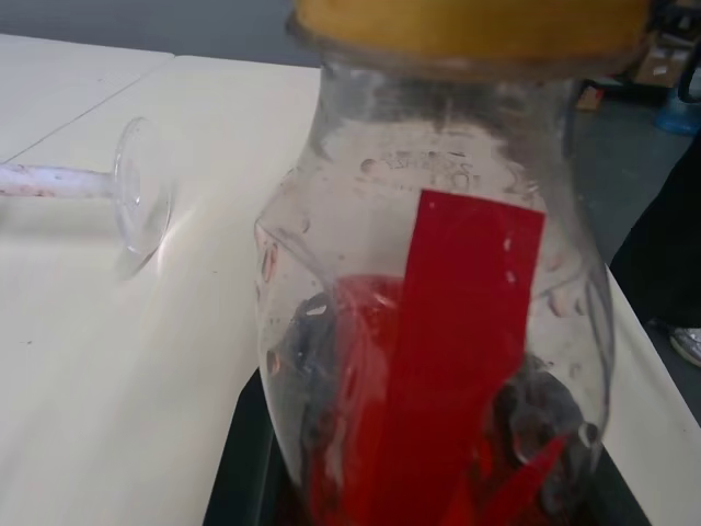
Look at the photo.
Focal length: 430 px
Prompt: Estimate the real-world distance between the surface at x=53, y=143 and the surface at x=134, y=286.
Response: 193mm

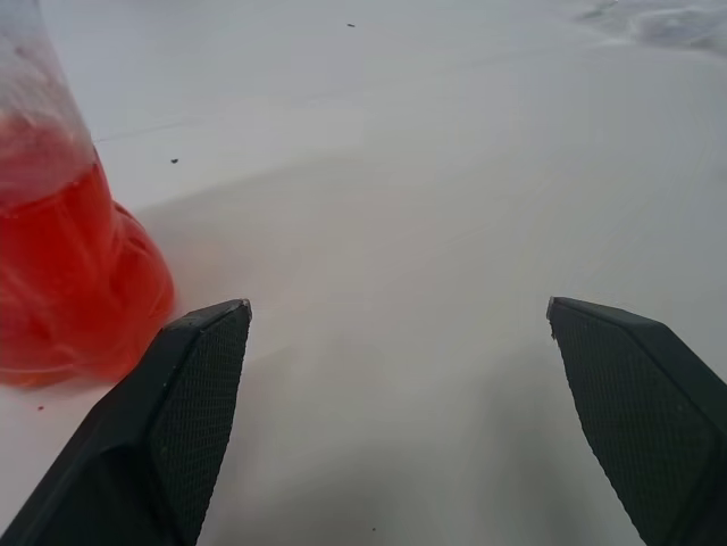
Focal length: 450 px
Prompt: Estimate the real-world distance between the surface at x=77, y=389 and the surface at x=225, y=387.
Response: 76mm

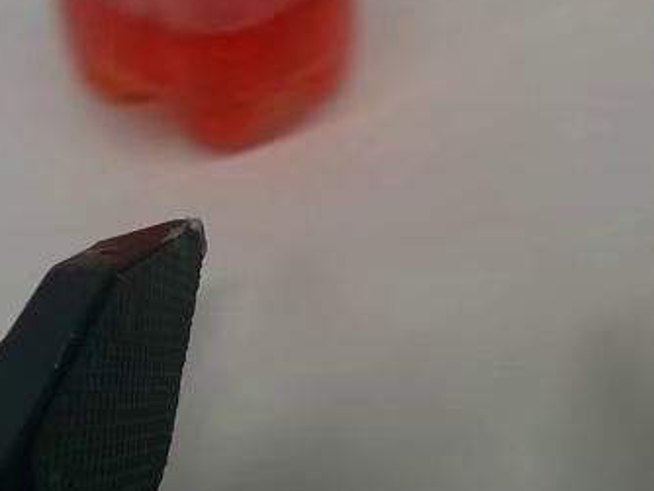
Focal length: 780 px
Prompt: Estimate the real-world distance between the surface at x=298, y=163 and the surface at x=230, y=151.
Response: 14mm

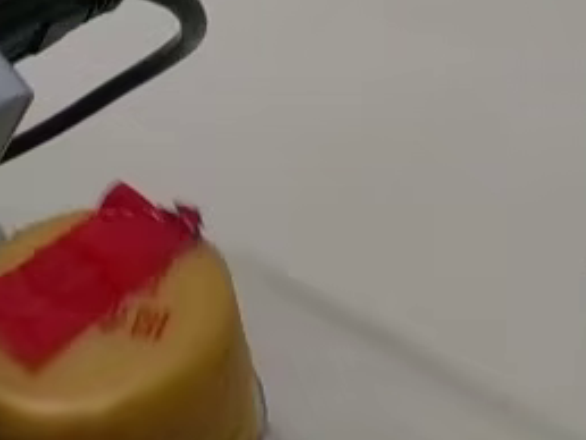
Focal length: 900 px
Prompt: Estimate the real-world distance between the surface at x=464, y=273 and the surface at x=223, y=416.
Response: 213mm

